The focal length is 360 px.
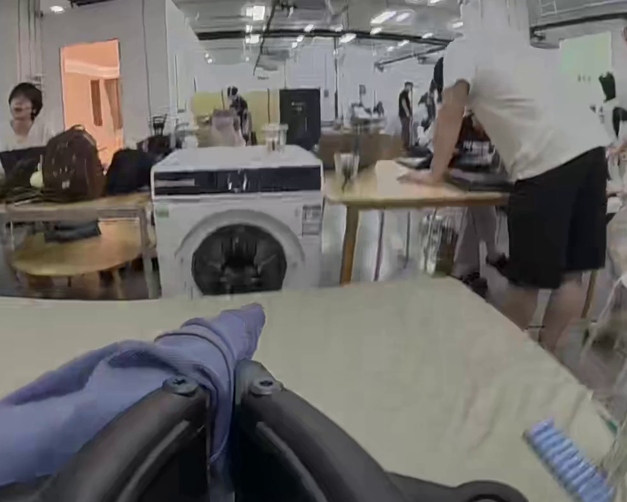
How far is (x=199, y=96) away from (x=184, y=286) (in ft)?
20.133

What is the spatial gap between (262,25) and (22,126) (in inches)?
265.90

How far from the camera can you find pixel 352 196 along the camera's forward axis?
1.233 m

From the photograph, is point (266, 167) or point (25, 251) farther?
point (25, 251)

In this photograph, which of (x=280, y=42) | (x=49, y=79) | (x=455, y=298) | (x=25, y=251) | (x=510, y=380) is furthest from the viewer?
(x=280, y=42)

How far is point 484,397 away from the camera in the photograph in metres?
0.603

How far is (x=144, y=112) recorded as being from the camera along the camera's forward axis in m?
5.187

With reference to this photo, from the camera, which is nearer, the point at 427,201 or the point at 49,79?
the point at 427,201

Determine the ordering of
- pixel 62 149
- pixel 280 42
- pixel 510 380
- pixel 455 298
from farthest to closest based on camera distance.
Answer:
1. pixel 280 42
2. pixel 62 149
3. pixel 455 298
4. pixel 510 380

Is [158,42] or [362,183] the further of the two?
[158,42]

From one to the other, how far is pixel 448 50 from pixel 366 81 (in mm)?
6870

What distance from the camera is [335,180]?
1.290m

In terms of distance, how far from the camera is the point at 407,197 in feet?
4.123

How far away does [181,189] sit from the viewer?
3.717 feet

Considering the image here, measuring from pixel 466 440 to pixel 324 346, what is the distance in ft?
1.110

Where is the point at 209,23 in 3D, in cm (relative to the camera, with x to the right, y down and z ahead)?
(-204.1, -492.3, 661.7)

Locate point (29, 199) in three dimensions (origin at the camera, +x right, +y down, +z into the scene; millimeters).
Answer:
(-1095, -180, 1107)

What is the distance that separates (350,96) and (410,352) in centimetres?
770.6

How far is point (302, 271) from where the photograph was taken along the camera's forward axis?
1343mm

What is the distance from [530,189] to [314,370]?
3.087 ft

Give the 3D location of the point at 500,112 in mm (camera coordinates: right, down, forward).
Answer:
(697, -457, 1162)

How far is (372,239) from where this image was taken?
2683 mm

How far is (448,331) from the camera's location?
800mm
